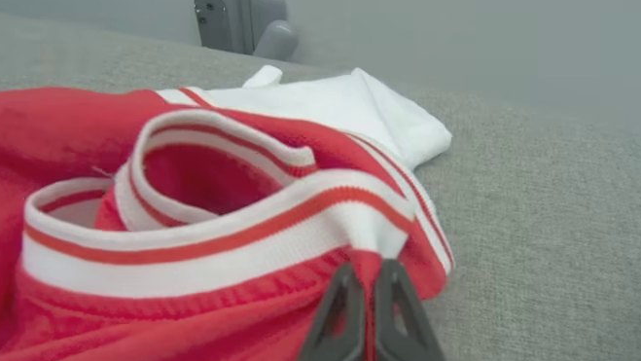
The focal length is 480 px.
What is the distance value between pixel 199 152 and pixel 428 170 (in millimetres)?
105

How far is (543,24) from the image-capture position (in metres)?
0.526

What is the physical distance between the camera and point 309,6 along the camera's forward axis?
0.568 meters

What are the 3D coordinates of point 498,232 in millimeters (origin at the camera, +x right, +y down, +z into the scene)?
(74, 21, 196)

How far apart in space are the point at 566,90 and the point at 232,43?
0.404m

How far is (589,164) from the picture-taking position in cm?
23.4

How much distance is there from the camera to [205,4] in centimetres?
58.4

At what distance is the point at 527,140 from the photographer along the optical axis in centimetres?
24.4

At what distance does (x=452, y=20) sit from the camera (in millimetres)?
545

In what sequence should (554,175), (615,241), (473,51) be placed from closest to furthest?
(615,241) < (554,175) < (473,51)

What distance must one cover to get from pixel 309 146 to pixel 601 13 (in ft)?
1.563

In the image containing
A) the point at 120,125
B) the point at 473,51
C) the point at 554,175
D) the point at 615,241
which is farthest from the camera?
the point at 473,51

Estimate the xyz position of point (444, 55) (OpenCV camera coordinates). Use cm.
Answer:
(14.5, -14.5, 57.5)

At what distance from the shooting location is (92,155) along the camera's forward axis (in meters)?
0.163

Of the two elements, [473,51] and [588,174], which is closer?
[588,174]

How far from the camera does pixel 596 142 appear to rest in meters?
0.249

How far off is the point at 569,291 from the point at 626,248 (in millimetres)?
41

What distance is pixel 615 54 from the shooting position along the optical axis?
52.9cm

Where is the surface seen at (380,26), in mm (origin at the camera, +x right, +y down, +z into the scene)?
(70, -174, 568)

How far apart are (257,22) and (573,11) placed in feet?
1.146

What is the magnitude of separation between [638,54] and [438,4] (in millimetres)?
229

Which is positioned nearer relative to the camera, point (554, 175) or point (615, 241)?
point (615, 241)
